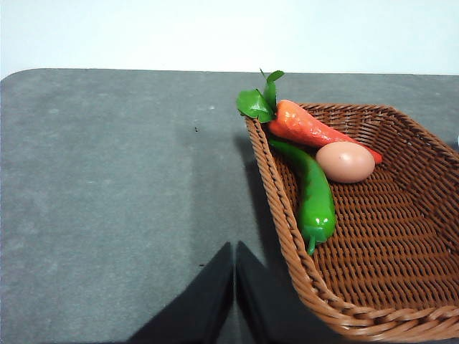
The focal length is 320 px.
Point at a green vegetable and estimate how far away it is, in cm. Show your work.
Pixel: (254, 104)
Edges: (243, 91), (276, 97)
Apparent span = sqrt((276 - 243)^2 + (97 - 91)^2) = 34 px
Real span: about 3.9 cm
Depth = focal length * real span / apparent span = 320 * 3.9 / 34 = 36.7 cm
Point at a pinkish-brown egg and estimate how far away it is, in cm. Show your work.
Pixel: (346, 161)
Edges: (318, 161), (374, 161)
Apparent span = 374 - 318 = 56 px
Real span: about 5.8 cm
Depth = focal length * real span / apparent span = 320 * 5.8 / 56 = 33.1 cm
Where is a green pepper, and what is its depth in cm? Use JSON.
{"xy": [316, 218], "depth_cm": 25.9}
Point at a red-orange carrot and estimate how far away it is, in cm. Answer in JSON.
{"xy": [294, 123], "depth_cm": 35.6}
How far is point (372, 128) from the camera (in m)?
0.413
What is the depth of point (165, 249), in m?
0.278
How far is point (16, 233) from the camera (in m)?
0.284
